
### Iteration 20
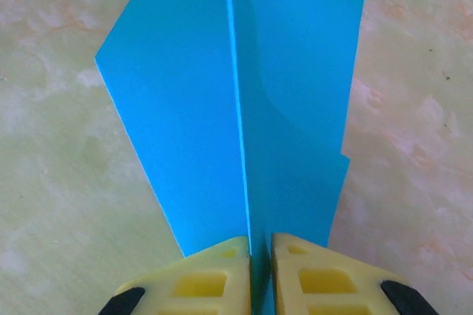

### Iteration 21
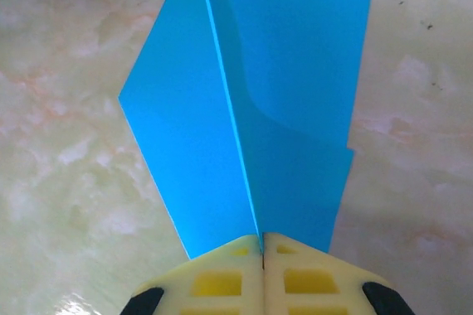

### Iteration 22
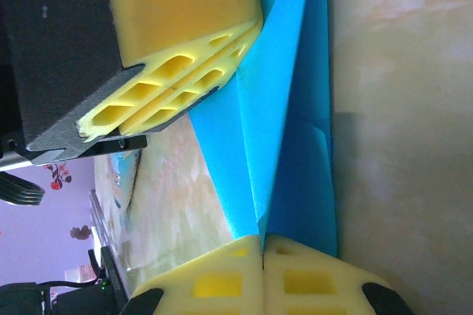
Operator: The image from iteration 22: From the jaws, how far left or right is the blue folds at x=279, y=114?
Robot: Right by 0.5 cm.
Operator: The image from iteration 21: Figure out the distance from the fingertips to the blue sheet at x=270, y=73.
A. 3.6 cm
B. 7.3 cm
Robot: B
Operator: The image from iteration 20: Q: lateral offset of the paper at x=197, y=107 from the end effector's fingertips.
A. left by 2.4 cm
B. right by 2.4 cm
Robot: A
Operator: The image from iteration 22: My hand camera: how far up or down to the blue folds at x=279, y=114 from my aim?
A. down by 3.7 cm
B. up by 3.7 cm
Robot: B
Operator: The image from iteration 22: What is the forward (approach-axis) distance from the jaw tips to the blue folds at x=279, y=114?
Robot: 1.2 cm.
